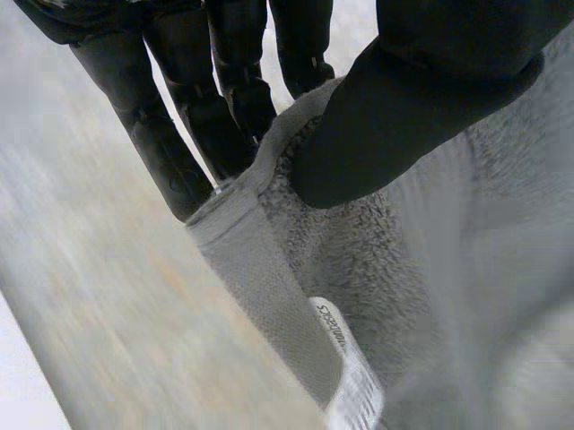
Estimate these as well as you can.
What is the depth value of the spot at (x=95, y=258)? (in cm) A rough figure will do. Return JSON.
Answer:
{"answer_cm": 57}
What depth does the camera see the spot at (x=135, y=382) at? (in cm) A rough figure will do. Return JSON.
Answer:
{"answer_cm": 50}
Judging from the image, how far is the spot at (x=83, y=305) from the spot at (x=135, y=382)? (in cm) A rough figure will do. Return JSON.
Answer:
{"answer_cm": 15}
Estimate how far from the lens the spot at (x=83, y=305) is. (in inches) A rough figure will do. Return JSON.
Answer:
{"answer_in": 22}
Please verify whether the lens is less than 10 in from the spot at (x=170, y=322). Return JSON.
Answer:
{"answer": false}
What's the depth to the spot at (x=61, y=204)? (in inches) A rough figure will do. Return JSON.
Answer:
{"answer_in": 24}
